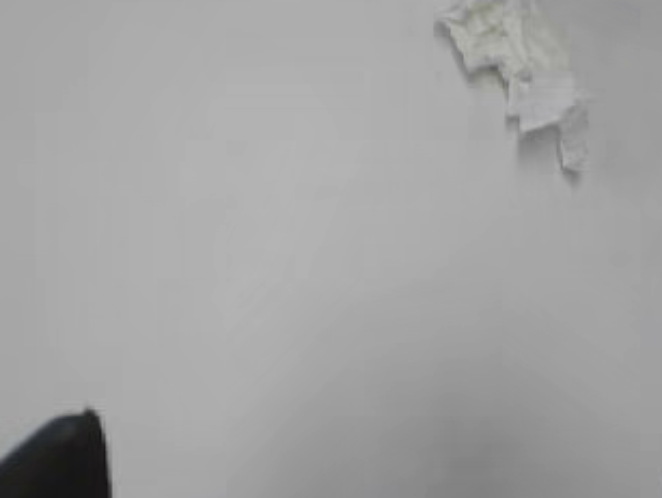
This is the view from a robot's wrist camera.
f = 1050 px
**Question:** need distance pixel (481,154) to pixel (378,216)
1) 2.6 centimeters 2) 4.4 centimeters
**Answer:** 2) 4.4 centimeters

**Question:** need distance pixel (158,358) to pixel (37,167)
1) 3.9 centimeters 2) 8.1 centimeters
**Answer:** 2) 8.1 centimeters

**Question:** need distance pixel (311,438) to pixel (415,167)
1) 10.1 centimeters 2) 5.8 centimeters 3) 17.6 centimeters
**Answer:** 1) 10.1 centimeters

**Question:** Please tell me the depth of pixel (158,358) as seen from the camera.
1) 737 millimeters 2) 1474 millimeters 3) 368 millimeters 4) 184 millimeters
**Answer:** 3) 368 millimeters

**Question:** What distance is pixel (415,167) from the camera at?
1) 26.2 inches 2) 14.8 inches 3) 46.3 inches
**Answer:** 2) 14.8 inches

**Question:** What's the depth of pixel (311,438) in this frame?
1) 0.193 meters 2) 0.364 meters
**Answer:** 2) 0.364 meters

